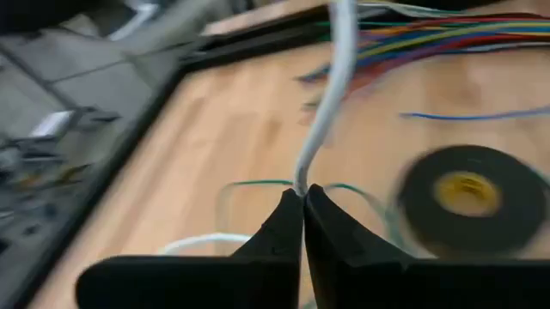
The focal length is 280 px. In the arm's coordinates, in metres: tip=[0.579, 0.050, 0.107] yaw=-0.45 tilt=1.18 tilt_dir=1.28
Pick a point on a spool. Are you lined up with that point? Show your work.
Spool: pixel (473, 194)
Going straight down, the gripper lands at: (351, 295)
Gap right in the image ≈ 0.086 m
Gap up in the image ≈ 0.038 m
Image right, in the arm's axes = (cos(yaw), sin(yaw)) = (cos(-0.45), sin(-0.45)) = (0.900, -0.435)
Image up, in the arm's axes = (-sin(yaw), cos(yaw)) = (0.435, 0.900)
Move = gap right * image right + gap up * image up = 0.086 * (0.900, -0.435) + 0.038 * (0.435, 0.900) = (0.094, -0.003) m
Goal = tip + move = (0.579, 0.050) + (0.094, -0.003) = (0.673, 0.047) m
Distance to move = sqrt(0.094^2 + (-0.003)^2) = 0.094 m
Lined up (within 0.02 m)? 0.094 >= 0.02, so no
